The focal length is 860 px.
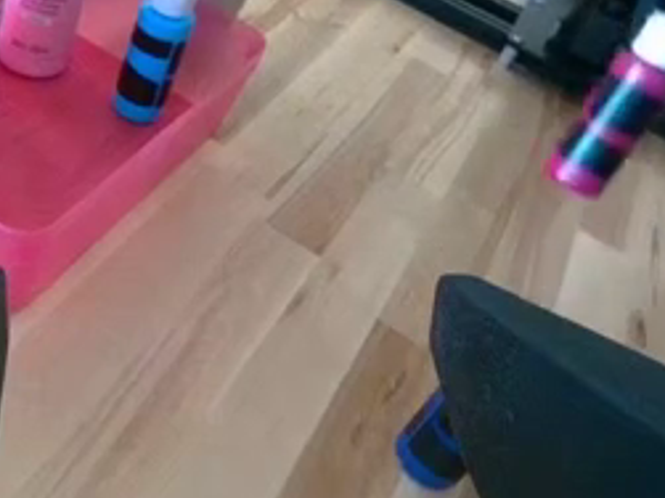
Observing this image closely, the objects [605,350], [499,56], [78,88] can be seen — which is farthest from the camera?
[499,56]

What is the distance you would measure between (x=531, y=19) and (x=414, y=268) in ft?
1.22

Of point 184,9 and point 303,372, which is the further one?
point 184,9

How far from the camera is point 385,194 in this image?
1.912ft

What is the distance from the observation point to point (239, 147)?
0.56 meters

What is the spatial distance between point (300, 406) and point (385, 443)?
1.72 inches

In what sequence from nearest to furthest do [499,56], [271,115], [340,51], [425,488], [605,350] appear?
[605,350], [425,488], [271,115], [340,51], [499,56]

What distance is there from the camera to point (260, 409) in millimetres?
419

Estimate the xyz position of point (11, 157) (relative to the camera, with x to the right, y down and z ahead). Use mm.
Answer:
(-182, -51, 464)

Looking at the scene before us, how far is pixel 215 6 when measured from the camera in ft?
1.78

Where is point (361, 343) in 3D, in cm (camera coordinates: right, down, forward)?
(1.3, 4.9, 47.7)

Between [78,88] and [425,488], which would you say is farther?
[78,88]

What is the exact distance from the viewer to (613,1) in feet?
2.52

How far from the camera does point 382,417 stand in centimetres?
44.8

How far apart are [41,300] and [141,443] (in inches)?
3.43

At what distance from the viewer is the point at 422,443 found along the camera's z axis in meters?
0.42

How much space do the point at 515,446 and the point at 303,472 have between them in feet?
1.06

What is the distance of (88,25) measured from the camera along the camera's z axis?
564mm

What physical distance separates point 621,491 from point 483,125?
63.5 centimetres

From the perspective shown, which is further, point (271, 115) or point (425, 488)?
point (271, 115)

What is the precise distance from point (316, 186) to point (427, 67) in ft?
0.74

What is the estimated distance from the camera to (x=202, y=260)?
470 mm

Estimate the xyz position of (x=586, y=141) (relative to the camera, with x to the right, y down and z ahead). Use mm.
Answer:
(130, -58, 488)
